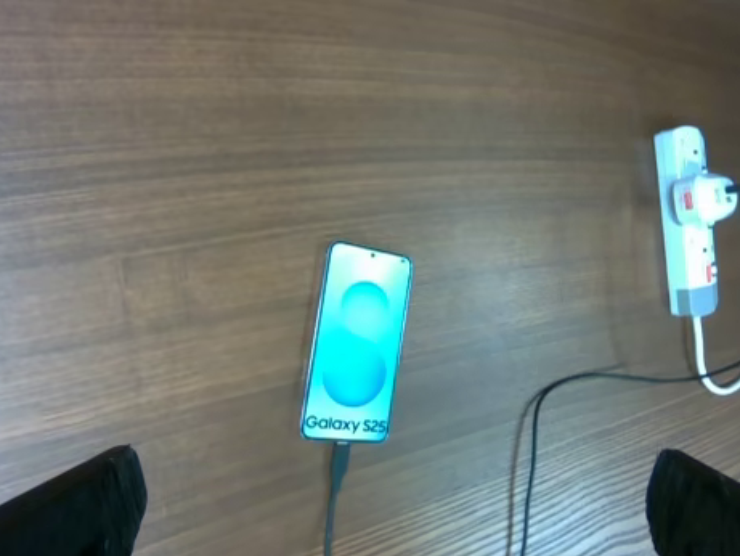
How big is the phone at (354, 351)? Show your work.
Physical size ≈ 14.3 cm
Opposite edges: (341, 439), (371, 249)
Size in pixels = √((371 − 341)² + (439 − 249)²) = 192 px
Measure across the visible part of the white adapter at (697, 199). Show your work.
Physical size ≈ 20.3 cm
Opposite edges: (690, 127), (709, 314)
Size in pixels = √((709 − 690)² + (314 − 127)²) = 188 px
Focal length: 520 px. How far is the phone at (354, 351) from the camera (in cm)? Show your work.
Distance = focal length × physical size / size in pixels = 520 × 14.3 / 192 = 38.7 cm
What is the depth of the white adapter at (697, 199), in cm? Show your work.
Distance = focal length × physical size / size in pixels = 520 × 20.3 / 188 = 56.1 cm
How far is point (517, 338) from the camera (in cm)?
47.1
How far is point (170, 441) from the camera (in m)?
0.34
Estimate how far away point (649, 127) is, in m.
0.56
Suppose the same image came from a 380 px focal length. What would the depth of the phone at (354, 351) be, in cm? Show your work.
Distance = focal length × physical size / size in pixels = 380 × 14.3 / 192 = 28.3 cm
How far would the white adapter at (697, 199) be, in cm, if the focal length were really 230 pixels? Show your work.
Distance = focal length × physical size / size in pixels = 230 × 20.3 / 188 = 24.8 cm
